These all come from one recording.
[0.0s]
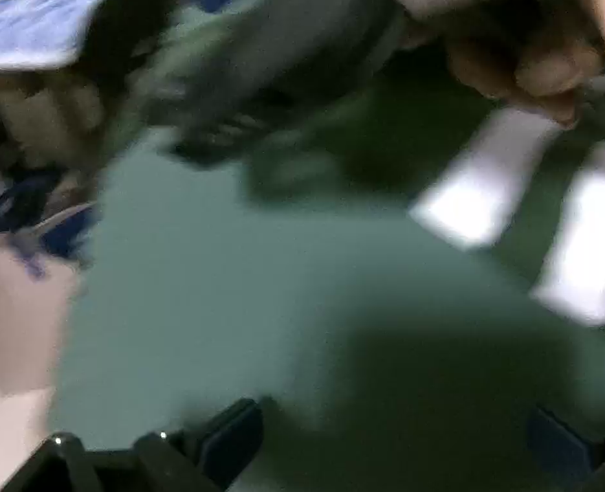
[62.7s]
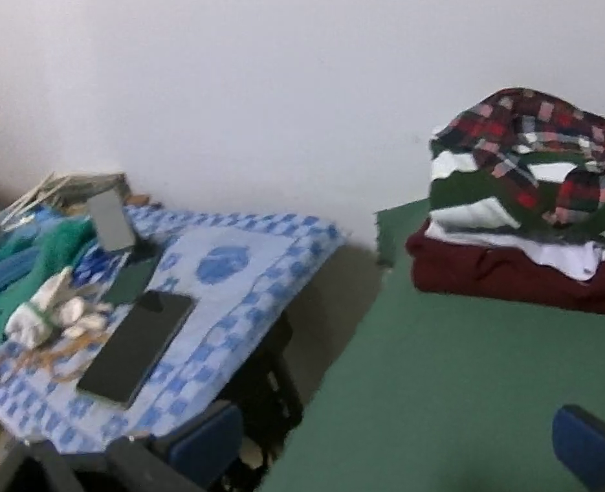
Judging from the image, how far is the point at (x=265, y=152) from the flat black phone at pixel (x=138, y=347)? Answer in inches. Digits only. 13.2
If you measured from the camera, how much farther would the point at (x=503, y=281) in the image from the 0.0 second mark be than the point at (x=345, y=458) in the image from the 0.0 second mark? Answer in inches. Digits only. 1.3
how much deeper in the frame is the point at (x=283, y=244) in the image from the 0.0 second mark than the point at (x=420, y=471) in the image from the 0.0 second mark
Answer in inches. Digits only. 1.8
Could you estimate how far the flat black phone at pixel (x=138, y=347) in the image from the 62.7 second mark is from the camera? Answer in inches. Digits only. 19.8
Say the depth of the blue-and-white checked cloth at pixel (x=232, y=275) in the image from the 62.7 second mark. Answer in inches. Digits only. 22.7
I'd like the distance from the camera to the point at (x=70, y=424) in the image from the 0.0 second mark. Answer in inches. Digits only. 6.1
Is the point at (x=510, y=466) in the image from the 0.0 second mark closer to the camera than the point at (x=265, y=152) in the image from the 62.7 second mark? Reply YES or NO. YES
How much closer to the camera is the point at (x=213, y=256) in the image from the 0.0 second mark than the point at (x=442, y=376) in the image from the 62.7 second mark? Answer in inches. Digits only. 6.9
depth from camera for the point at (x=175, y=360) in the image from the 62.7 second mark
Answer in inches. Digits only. 18.9
